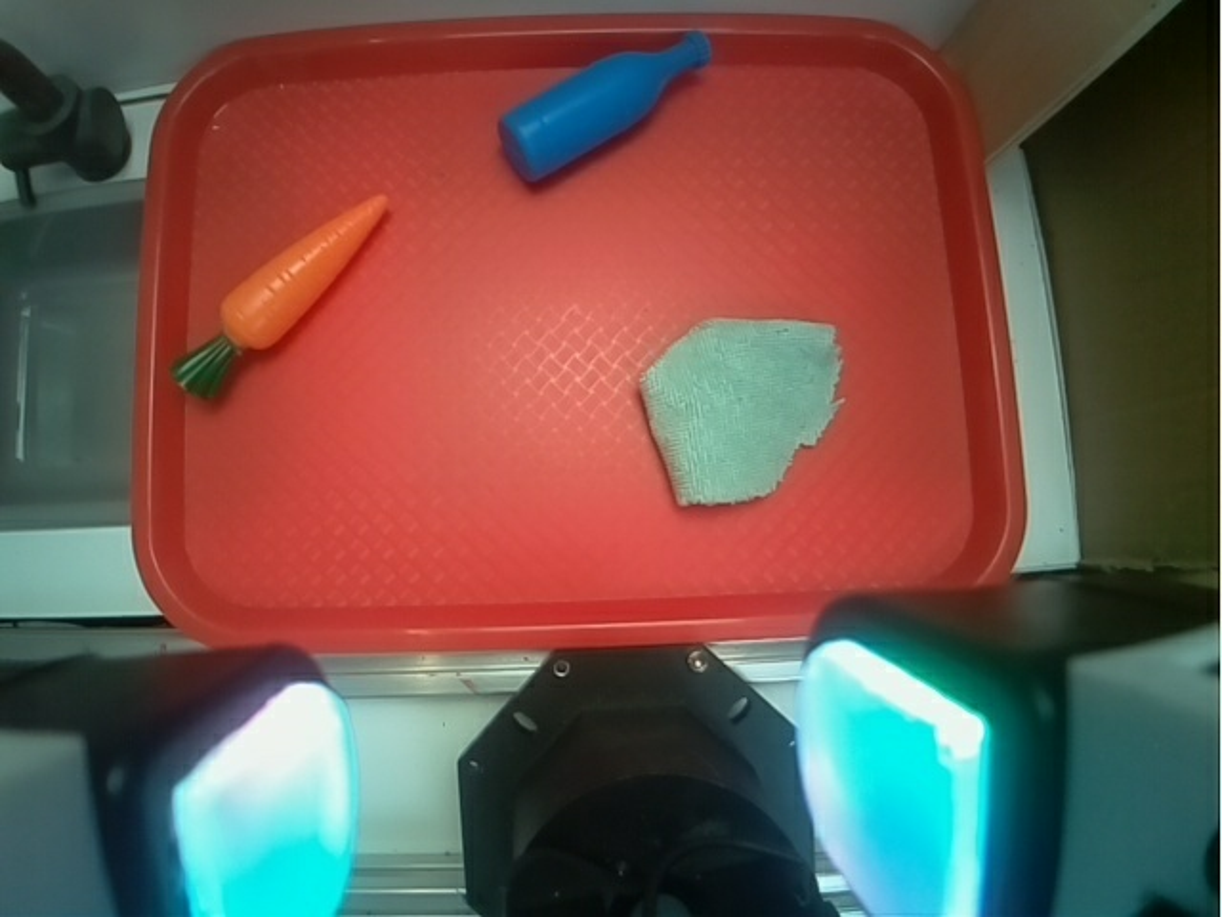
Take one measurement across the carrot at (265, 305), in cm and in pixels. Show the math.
Physical size: about 12.3 cm
Edge pixels: (182, 389), (374, 197)
Size in pixels = sqrt((374 - 182)^2 + (389 - 197)^2) = 272 px
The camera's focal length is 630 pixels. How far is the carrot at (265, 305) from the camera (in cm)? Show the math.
Distance from the camera = focal length * physical size / size in pixels = 630 * 12.3 / 272 = 28.5 cm
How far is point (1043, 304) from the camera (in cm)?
31.2
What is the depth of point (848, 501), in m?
0.29
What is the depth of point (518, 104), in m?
0.30
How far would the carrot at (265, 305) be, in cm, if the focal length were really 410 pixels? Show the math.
Distance from the camera = focal length * physical size / size in pixels = 410 * 12.3 / 272 = 18.5 cm
